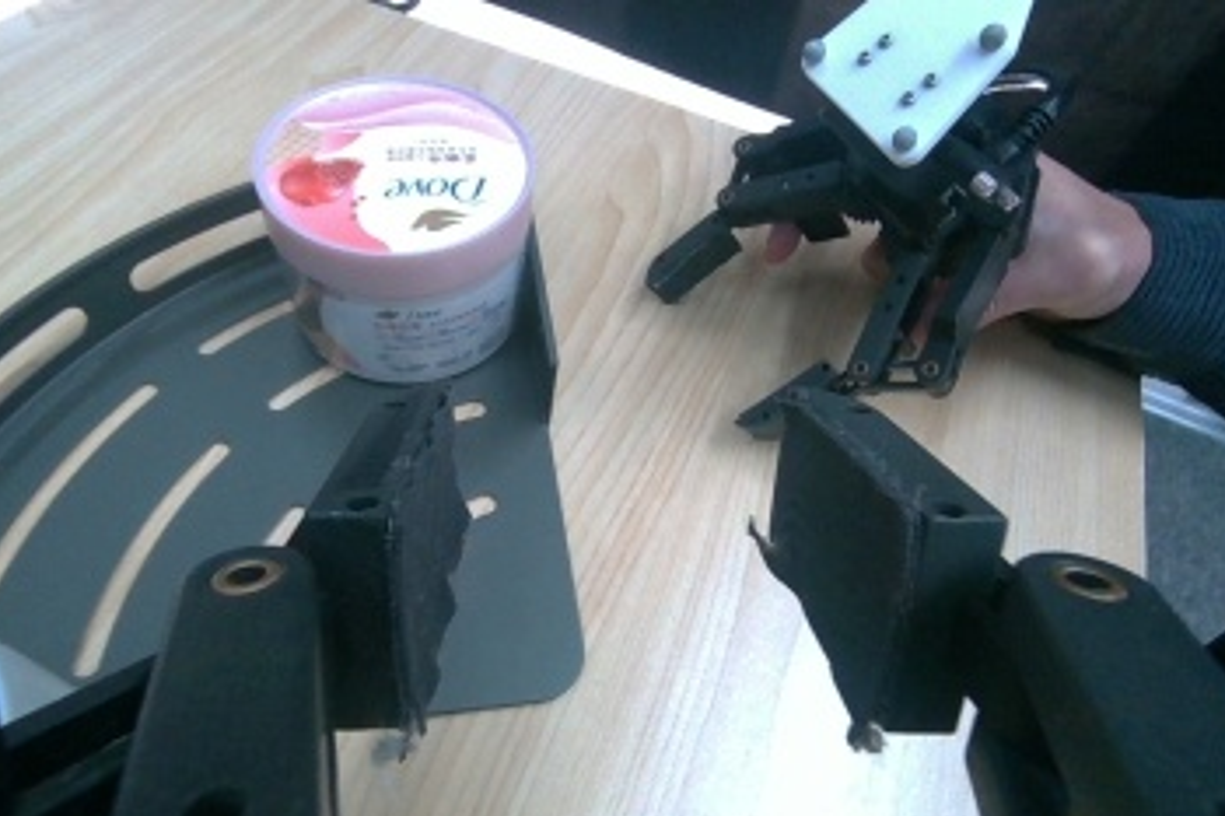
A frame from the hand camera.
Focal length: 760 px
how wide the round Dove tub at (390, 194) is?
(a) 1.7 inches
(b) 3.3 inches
(b)
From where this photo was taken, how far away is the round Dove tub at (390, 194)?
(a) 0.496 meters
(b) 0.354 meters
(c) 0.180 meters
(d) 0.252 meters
(d)
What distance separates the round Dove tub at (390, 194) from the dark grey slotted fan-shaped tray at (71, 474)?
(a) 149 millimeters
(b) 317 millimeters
(a)
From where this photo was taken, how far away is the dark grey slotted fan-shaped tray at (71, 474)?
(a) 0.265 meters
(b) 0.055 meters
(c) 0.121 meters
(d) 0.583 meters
(a)
